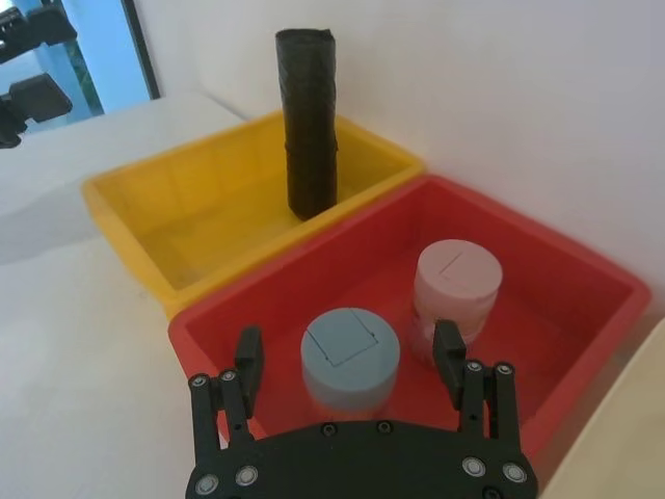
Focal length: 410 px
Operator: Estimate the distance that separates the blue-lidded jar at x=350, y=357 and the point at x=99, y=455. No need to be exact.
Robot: Around 176 mm.
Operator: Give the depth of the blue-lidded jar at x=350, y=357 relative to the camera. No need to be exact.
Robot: Approximately 198 mm.
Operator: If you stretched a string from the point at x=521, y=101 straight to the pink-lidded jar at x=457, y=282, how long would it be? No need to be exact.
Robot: Somewhere around 131 mm.
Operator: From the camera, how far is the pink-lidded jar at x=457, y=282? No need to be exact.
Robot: Close to 233 mm.
